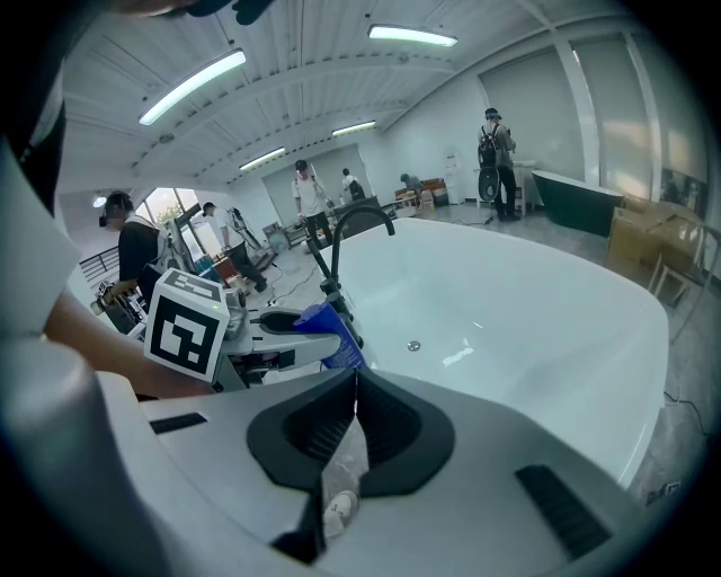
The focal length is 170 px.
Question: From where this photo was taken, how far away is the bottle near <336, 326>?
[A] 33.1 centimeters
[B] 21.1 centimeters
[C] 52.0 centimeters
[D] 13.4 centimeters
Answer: [B]

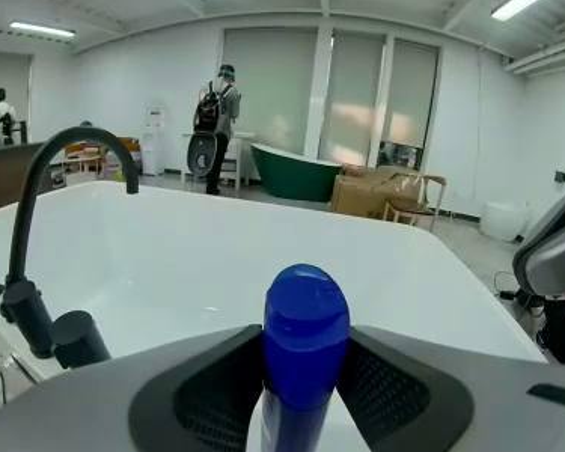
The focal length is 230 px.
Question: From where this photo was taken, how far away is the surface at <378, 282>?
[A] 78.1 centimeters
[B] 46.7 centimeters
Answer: [A]

